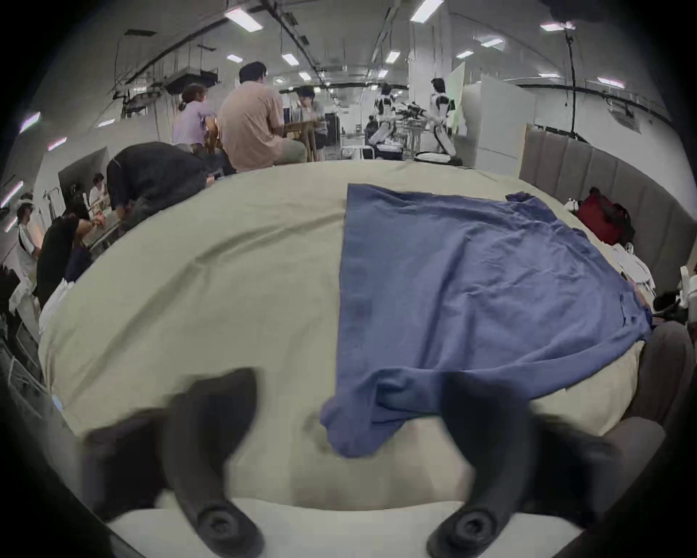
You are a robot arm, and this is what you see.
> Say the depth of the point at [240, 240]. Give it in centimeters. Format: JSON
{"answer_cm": 29.1}
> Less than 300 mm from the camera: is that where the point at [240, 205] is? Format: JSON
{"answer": false}
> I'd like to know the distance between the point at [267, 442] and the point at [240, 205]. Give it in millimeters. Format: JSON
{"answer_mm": 501}
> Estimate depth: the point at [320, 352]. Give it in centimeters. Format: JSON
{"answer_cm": 15.9}
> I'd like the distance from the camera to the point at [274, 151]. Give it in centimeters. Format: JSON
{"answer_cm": 120.0}
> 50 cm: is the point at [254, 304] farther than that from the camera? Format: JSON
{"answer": false}
